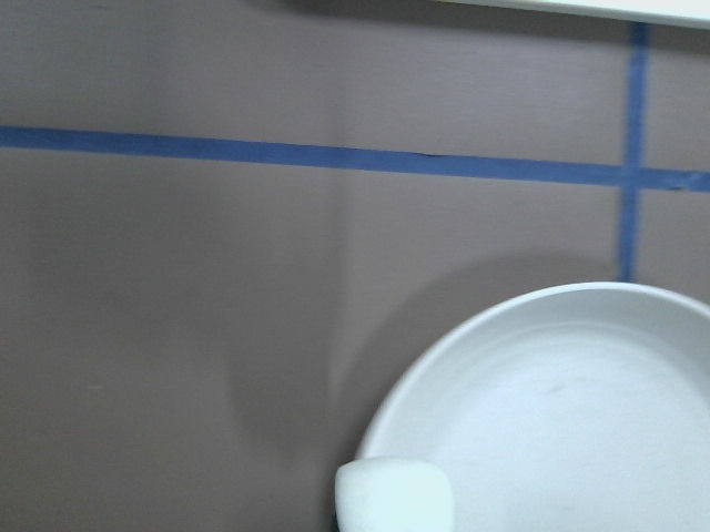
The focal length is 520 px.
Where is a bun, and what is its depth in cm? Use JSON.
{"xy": [394, 495], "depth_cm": 14.1}
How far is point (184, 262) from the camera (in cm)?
22.7
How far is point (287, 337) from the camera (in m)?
0.228
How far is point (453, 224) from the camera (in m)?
0.235
